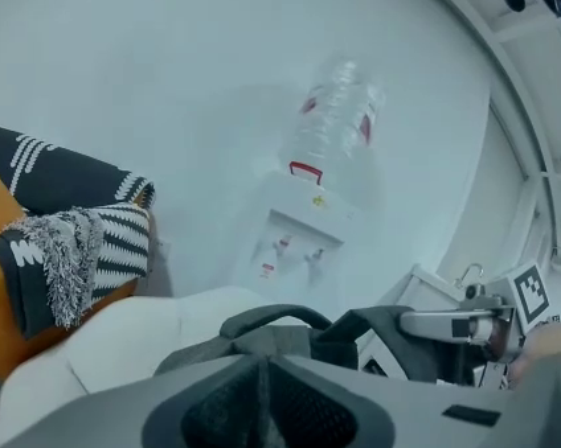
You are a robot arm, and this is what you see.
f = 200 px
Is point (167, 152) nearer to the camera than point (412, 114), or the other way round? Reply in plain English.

point (167, 152)

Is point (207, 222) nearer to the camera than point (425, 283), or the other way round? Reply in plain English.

point (207, 222)

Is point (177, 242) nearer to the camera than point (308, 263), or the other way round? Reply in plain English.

point (308, 263)

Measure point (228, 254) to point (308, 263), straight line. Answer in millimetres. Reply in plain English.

Just about 388 millimetres.

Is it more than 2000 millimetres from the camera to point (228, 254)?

No

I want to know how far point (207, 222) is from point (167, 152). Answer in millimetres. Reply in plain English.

Roughly 325 millimetres.

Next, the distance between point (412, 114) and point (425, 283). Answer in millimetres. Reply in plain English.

I'd say 896 millimetres.

